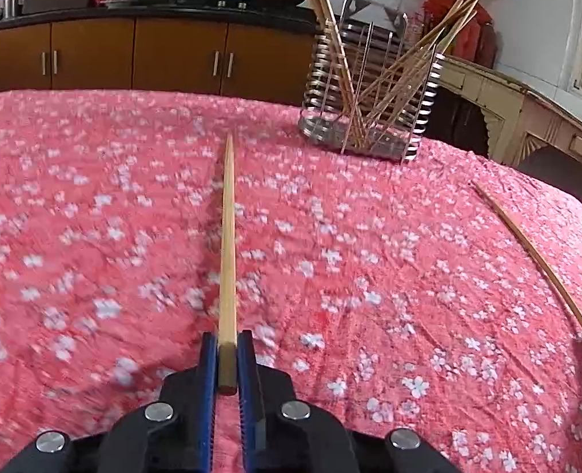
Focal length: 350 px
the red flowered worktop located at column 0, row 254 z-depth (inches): 5
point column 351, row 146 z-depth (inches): 14
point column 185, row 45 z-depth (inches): 48
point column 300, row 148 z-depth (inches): 13
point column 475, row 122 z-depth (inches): 58
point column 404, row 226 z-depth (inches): 10
